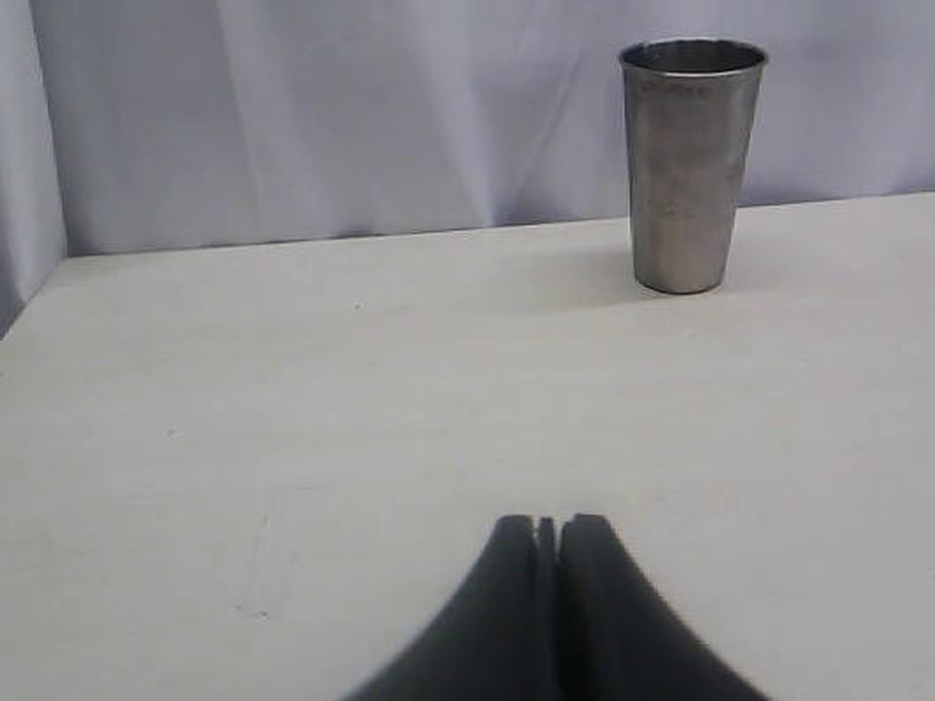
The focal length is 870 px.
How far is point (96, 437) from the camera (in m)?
0.458
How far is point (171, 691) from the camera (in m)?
0.323
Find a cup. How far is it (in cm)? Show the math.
Location: (689, 162)
Endpoints: (692, 38), (692, 293)
Apparent size = 293 - 38 = 255 px
Actual size ≈ 15.9 cm
Distance from the camera = focal length * actual size / apparent size = 870 * 15.9 / 255 = 54.2 cm
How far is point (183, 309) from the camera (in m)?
0.575
